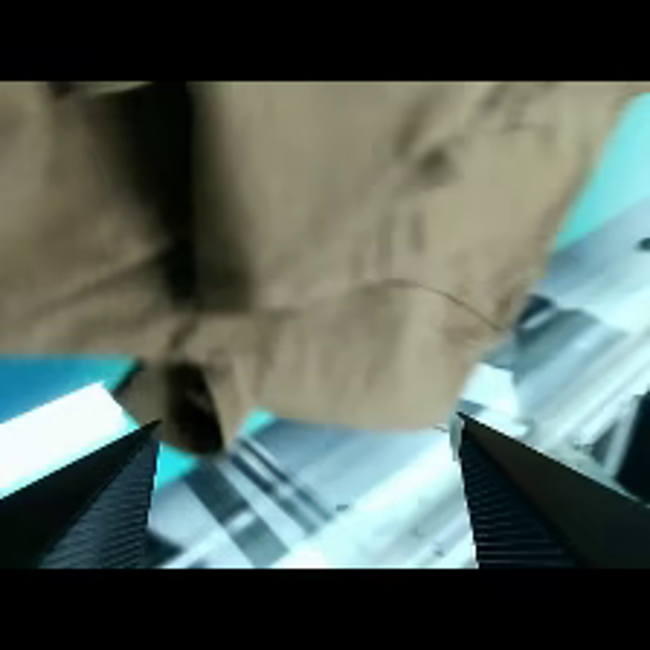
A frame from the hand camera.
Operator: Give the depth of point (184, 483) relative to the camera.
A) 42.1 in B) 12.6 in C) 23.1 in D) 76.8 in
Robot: B)
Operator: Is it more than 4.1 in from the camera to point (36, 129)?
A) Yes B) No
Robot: A)
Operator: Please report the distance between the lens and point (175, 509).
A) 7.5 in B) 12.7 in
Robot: B)
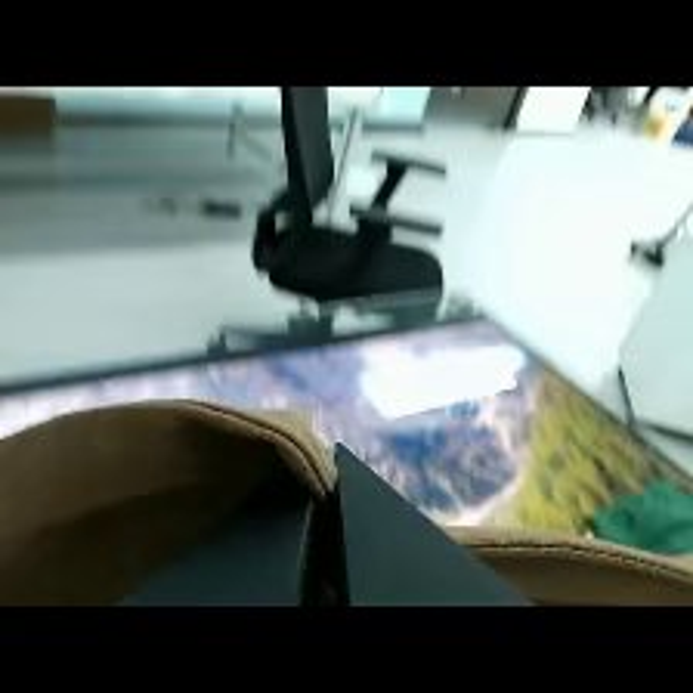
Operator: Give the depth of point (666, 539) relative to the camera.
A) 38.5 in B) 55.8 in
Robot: A)
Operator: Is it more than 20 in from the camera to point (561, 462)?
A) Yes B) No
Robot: A)
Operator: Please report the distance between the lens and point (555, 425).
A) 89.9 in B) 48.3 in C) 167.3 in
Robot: B)
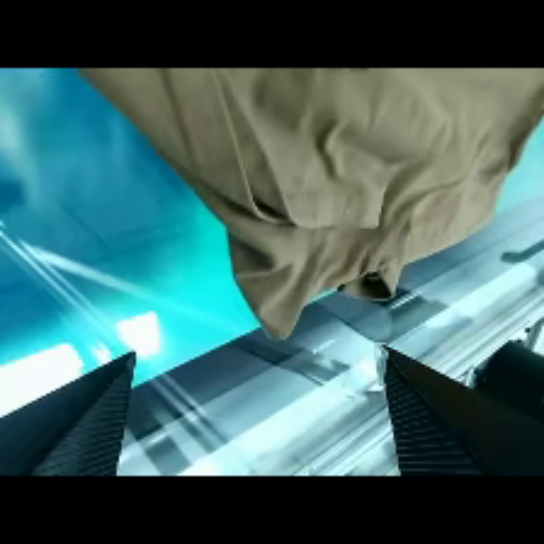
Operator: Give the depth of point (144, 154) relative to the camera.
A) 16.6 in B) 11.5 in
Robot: B)
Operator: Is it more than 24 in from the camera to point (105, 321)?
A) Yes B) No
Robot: B)
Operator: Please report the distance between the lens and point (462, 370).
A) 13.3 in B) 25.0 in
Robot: B)
